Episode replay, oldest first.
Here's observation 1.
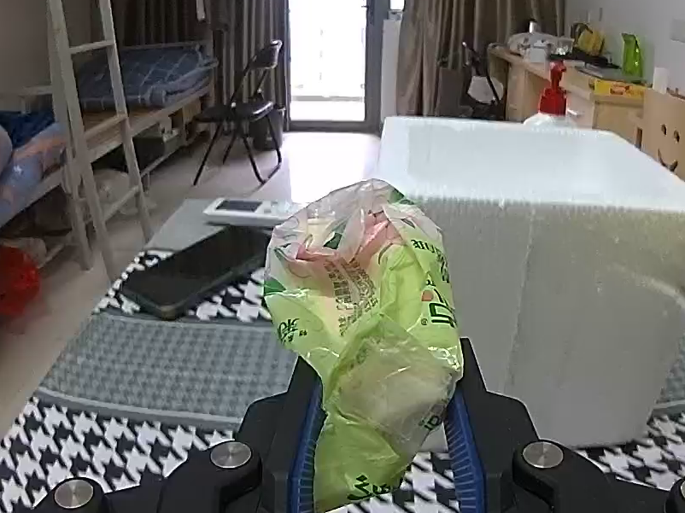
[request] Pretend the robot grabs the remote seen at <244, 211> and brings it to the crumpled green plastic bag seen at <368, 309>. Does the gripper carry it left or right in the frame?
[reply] right
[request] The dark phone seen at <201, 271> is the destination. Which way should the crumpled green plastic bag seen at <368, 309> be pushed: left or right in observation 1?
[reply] left
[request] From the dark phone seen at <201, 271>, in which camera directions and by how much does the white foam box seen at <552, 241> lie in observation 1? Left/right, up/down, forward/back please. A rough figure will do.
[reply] right: 25 cm, up: 4 cm, back: 23 cm
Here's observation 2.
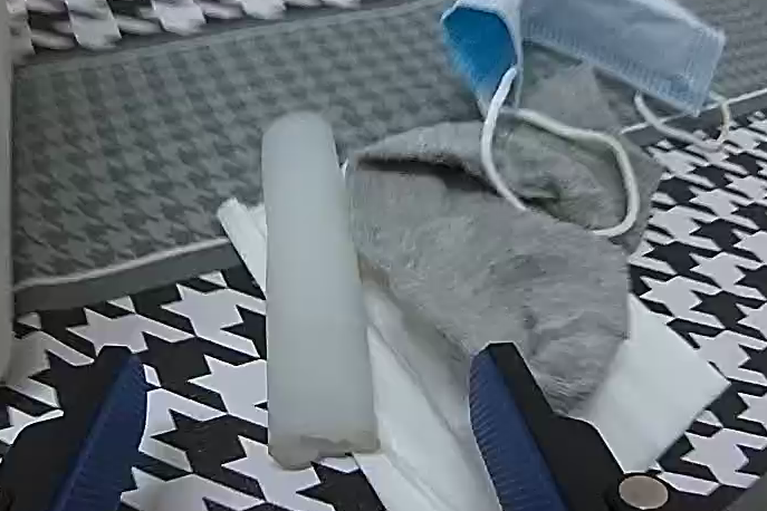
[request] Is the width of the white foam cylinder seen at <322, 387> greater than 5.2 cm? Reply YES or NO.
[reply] NO
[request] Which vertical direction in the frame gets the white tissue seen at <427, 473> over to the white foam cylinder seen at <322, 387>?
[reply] up
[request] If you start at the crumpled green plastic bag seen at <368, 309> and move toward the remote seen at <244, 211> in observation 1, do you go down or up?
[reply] up
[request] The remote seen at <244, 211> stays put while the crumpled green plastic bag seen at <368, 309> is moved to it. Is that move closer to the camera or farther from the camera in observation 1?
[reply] farther
